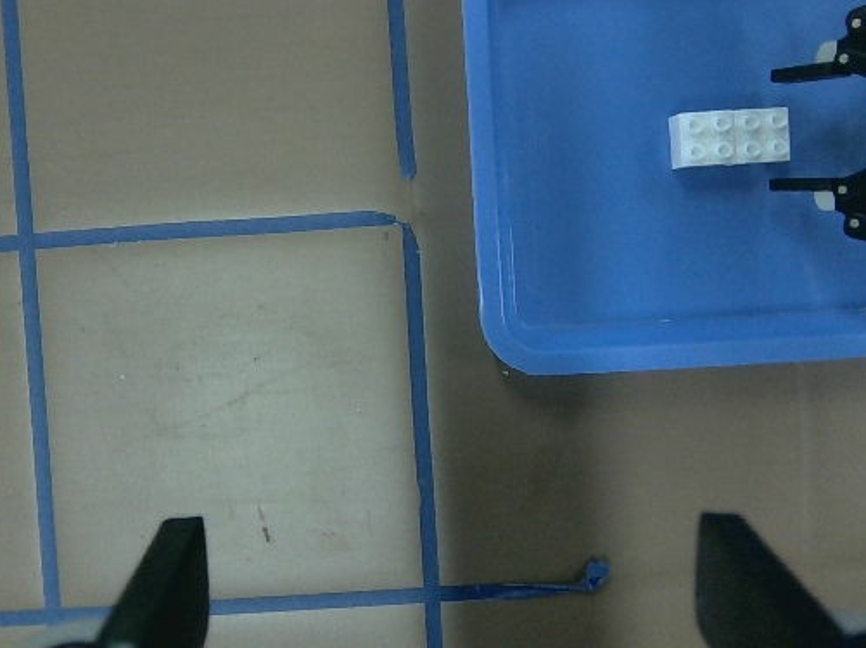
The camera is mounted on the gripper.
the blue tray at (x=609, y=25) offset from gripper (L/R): Right by 4.8 in.
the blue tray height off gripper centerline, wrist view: Up by 6.0 in.
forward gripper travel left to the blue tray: 13.8 in.
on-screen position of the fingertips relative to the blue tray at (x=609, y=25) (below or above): Below.
